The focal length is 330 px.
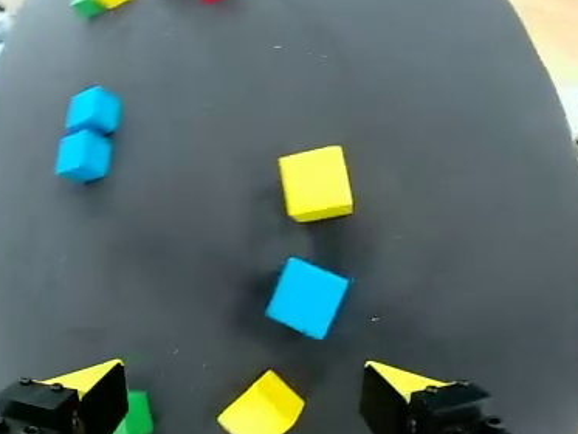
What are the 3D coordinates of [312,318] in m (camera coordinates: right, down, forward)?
(0.011, 0.047, 0.146)

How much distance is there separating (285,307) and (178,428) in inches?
4.92

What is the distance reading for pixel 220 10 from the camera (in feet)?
0.76

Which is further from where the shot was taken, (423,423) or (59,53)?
(59,53)

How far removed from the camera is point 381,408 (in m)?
0.09

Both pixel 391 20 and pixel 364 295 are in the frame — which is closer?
pixel 364 295

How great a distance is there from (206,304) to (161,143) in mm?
118

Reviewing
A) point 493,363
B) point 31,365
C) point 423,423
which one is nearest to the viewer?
point 423,423

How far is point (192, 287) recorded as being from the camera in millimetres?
193

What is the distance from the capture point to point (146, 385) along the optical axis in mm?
188

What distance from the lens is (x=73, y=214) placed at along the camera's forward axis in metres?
0.23

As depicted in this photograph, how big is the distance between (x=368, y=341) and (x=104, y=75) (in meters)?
0.31

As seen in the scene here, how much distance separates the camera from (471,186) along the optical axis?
166 millimetres

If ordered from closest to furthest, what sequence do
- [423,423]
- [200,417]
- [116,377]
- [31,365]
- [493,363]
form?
[423,423], [116,377], [493,363], [200,417], [31,365]

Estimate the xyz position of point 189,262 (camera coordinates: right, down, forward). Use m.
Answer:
(-0.062, 0.028, 0.196)

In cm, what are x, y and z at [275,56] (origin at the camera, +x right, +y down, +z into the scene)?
(-0.7, -11.3, 20.9)

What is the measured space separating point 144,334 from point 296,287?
0.12m

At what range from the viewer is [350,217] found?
0.587 ft

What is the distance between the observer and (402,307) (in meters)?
0.16

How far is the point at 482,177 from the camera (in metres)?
0.17

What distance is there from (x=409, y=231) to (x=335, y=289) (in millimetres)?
57

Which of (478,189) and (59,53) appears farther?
(59,53)
